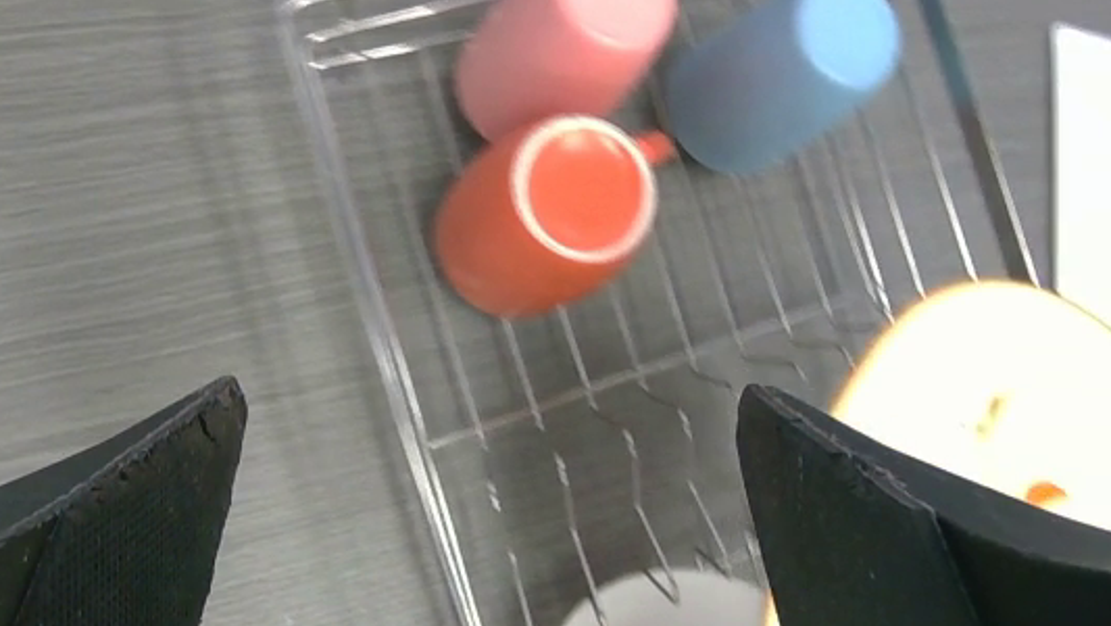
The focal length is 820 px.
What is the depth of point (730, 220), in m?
0.475
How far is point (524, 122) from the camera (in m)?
0.376
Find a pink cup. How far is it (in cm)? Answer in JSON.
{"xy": [582, 26], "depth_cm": 31.8}
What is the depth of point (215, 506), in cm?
13.1
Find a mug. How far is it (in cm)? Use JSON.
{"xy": [549, 213], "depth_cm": 30.7}
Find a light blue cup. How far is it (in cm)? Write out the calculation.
Location: (768, 84)
Edges: (745, 13), (822, 135)
Apparent span = sqrt((822 - 745)^2 + (135 - 13)^2) = 144 px
True span: about 6.6 cm
Distance = focal length * true span / apparent span = 820 * 6.6 / 144 = 37.6 cm
